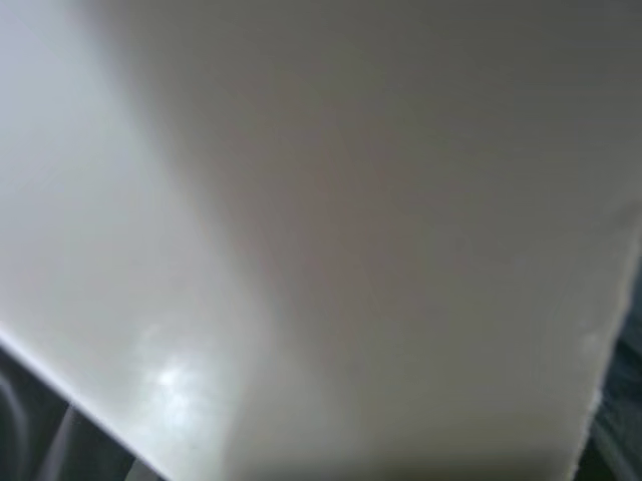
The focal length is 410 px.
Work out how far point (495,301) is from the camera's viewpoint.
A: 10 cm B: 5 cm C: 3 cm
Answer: B
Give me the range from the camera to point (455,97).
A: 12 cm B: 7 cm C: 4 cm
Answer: C
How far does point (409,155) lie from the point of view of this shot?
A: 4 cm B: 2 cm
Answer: A
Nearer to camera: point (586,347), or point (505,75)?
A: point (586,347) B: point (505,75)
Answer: B
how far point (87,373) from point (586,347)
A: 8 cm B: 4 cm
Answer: A
